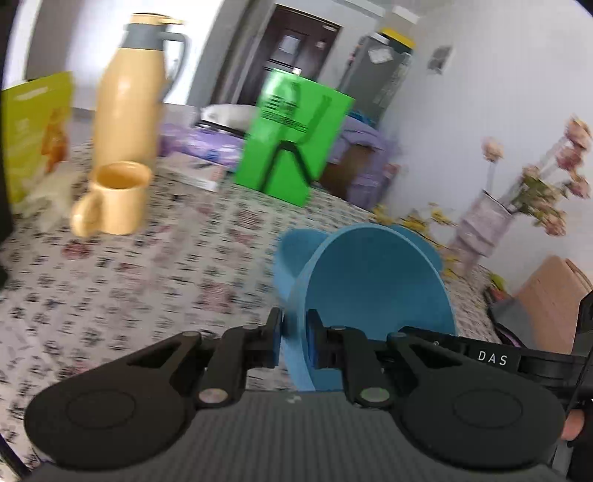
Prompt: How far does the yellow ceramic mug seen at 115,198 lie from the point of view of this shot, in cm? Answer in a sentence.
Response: Relative to the camera, the yellow ceramic mug seen at 115,198 sits at a depth of 30.7 cm.

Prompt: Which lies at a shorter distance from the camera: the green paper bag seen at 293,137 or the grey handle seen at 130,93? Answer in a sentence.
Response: Comparing how far the green paper bag seen at 293,137 and the grey handle seen at 130,93 are from the camera, the nearer is the grey handle.

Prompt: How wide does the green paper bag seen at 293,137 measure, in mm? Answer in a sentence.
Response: The span of the green paper bag seen at 293,137 from edge to edge is 174 mm.

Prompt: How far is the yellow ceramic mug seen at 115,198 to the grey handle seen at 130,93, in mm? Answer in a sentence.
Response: The estimated distance from the grey handle seen at 130,93 to the yellow ceramic mug seen at 115,198 is 189 mm.

